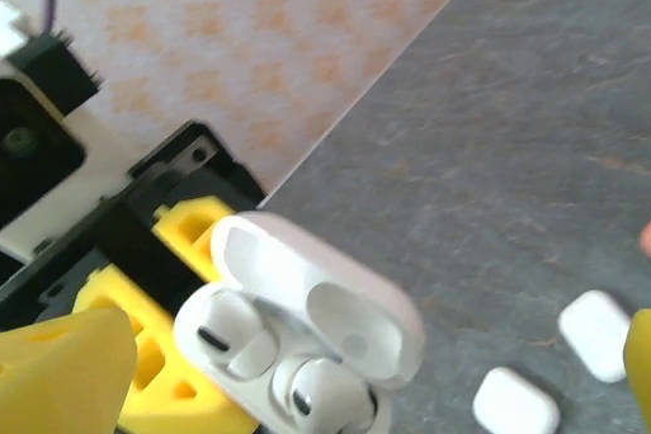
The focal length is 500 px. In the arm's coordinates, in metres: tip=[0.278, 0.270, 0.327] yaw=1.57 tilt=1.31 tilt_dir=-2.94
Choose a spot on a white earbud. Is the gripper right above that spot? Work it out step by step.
White earbud: pixel (329, 402)
Where the gripper would land: (415, 354)
Offset right in the picture ≈ -0.019 m
Offset up in the picture ≈ -0.007 m
Picture right, in the arm's axes = (cos(yaw), sin(yaw)) = (cos(1.57), sin(1.57)) = (0.001, 1.000)
Picture up, in the arm's axes = (-sin(yaw), cos(yaw)) = (-1.000, 0.001)
Move = offset right × picture right + offset up × picture up = -0.019 × (0.001, 1.000) + (-0.007) × (-1.000, 0.001) = (0.007, -0.019) m
Goal = tip + move = (0.278, 0.270) + (0.007, -0.019) = (0.285, 0.251) m
Distance to move = √(0.007² + (-0.019)²) = 0.02025 m
Lined up (within 0.02 m)? 0.02025 ≥ 0.02, so no
